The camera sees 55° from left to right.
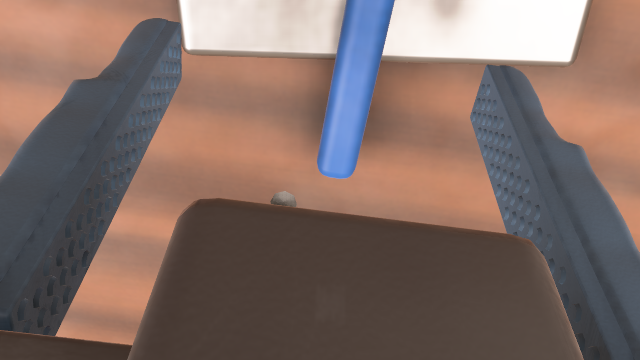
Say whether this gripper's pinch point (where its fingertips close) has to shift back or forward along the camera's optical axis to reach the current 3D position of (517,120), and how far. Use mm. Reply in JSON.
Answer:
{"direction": "back", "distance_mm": 27}

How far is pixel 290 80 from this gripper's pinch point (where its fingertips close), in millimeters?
50

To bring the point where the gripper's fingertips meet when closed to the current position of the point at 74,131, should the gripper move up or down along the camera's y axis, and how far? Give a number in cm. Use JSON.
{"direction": "down", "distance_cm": 2.1}

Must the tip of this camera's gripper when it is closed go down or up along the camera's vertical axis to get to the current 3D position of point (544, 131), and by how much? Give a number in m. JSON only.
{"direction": "down", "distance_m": 0.019}

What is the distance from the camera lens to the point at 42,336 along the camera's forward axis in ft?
0.209

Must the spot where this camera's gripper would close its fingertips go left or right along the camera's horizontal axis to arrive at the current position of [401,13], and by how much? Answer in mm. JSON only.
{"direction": "right", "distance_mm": 22}

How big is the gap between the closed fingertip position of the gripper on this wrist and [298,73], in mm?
48

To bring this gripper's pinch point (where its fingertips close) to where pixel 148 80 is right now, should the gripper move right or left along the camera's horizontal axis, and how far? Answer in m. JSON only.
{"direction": "left", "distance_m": 0.040}

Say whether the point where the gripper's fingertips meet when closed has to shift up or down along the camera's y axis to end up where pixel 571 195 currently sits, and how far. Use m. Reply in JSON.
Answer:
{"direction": "down", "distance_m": 0.032}

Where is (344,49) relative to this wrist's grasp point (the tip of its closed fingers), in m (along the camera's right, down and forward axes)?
(0.004, -0.010, 0.020)

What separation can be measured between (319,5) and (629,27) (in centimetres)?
10.1

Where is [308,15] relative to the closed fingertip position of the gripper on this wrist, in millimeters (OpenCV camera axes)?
(-7, -22, 26)

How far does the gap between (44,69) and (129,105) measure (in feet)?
0.369

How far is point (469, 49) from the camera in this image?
196 millimetres

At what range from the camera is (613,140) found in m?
0.222

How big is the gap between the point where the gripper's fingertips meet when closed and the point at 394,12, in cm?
3.8

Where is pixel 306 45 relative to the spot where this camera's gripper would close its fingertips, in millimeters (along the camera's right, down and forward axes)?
(-7, -14, 31)

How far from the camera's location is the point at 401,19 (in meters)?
0.191

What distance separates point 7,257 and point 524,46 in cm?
16.3

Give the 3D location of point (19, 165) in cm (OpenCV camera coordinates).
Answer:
(-5.0, -0.2, 10.2)
